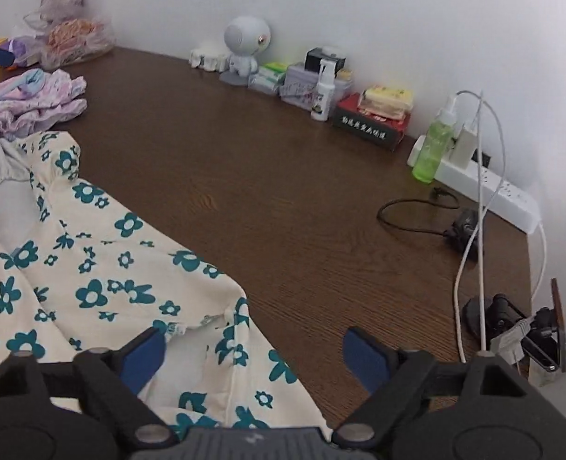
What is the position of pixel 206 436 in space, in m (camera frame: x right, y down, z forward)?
(-0.013, 0.036, 0.052)

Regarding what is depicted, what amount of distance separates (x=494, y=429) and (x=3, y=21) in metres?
1.895

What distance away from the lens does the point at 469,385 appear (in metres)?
0.066

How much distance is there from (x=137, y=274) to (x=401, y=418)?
9.04 inches

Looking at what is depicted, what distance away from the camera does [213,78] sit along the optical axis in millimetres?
618

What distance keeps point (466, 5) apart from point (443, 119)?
8.43 inches

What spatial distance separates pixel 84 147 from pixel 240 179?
212 mm

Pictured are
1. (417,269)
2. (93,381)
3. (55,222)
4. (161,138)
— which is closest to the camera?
(93,381)

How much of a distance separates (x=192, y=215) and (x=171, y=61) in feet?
1.729

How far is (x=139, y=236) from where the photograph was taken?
11.04 inches

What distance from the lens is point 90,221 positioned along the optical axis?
28.6 cm

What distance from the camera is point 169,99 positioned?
51.9cm

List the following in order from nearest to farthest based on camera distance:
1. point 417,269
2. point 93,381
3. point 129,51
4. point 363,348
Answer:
1. point 93,381
2. point 363,348
3. point 417,269
4. point 129,51

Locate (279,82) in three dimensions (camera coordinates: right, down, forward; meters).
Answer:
(-0.003, -0.259, 0.573)

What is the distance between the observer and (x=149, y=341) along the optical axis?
0.349ft

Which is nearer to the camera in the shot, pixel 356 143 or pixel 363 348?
pixel 363 348

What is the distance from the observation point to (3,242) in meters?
0.245

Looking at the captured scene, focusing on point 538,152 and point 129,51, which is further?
point 129,51

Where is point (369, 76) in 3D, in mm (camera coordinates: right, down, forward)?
(153, -266, 547)

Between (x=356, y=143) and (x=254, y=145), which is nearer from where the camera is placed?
(x=254, y=145)

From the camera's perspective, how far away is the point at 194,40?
0.675 metres

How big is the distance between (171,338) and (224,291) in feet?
0.159

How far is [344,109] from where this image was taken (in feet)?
1.648
